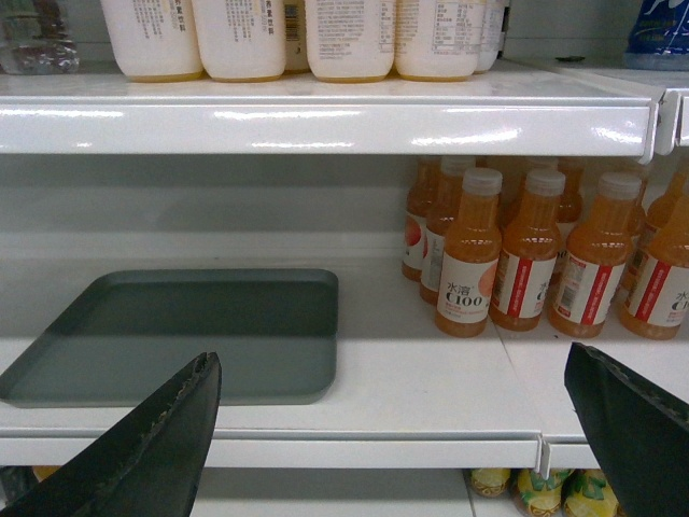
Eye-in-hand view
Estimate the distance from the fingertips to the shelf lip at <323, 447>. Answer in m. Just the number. 0.321
